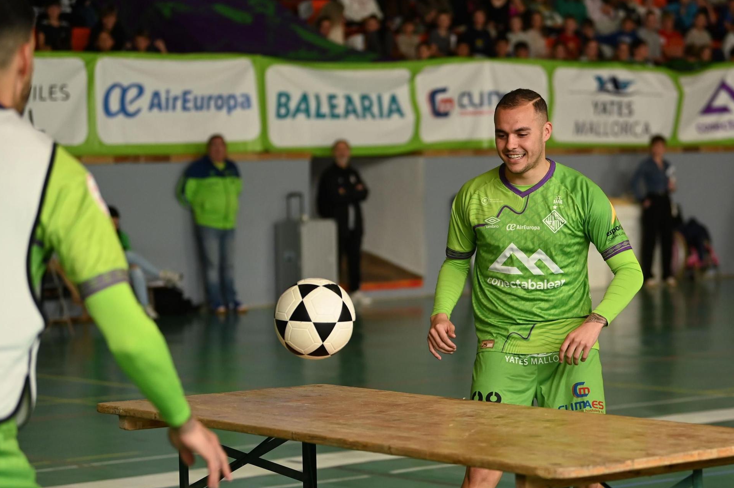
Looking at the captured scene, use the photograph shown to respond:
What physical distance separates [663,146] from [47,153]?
2025cm

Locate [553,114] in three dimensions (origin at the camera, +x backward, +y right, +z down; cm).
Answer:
(-2201, 334, -232)

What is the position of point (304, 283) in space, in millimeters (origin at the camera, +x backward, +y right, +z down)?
(-6868, -351, 222)

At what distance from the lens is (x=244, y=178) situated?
19375 millimetres

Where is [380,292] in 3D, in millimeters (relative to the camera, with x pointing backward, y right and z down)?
(-20767, 230, 814)

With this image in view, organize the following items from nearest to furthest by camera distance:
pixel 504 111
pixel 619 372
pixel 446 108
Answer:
pixel 504 111
pixel 619 372
pixel 446 108

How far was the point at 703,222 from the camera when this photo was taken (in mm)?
24600

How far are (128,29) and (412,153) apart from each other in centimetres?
518

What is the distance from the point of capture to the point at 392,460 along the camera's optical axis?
27.3 ft

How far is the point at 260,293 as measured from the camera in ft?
64.1

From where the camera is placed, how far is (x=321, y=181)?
19749 mm

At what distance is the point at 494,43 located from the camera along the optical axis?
74.0 ft

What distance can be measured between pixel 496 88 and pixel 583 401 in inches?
631

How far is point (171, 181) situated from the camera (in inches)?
736

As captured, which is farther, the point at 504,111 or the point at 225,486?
the point at 225,486

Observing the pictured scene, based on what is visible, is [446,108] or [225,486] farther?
[446,108]

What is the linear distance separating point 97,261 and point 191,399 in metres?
2.67

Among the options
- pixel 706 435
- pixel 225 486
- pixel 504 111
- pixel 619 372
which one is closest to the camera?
pixel 706 435

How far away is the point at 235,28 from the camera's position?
20027 millimetres

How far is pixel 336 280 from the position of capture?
66.4 feet

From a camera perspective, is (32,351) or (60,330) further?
(60,330)

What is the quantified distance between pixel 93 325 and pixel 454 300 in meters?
12.5

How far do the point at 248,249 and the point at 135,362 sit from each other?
16592mm
